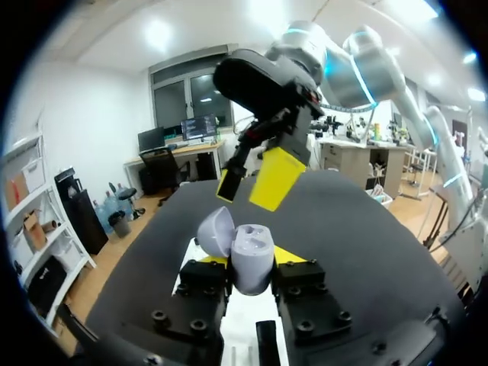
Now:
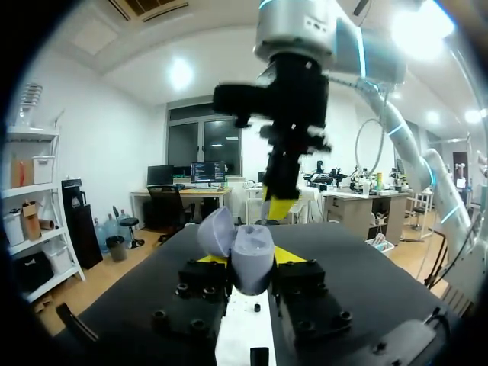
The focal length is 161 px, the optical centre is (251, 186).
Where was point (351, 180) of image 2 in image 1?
[347, 128]
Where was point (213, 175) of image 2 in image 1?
[204, 130]
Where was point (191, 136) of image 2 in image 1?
[177, 94]
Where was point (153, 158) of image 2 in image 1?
[142, 122]
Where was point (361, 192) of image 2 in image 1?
[358, 141]
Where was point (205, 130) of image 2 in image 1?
[192, 86]
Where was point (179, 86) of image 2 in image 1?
[160, 49]
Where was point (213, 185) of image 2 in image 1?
[205, 140]
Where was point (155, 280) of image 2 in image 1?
[155, 252]
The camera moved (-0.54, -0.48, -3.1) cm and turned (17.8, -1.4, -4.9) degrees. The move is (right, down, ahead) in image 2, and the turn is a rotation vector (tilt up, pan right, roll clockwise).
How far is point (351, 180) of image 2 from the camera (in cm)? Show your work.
Match in image 1: (347, 128)
Lens distortion: too large to triangulate
Estimated depth ≈ 215.9 cm
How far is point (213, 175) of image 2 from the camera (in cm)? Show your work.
Match in image 1: (204, 130)
Lens distortion: small
Without the rotation = (204, 130) rotated by (-17.8, 1.4, 4.9) degrees = (213, 179)
Shift in y = 179 − 175 = 4 px, too small to triangulate
Estimated depth ≈ 246.0 cm
